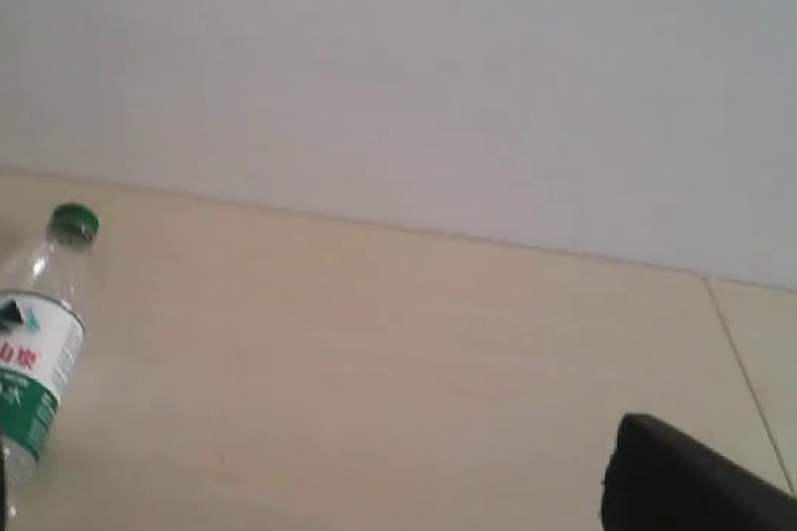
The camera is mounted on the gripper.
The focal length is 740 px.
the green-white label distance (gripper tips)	0.327 metres
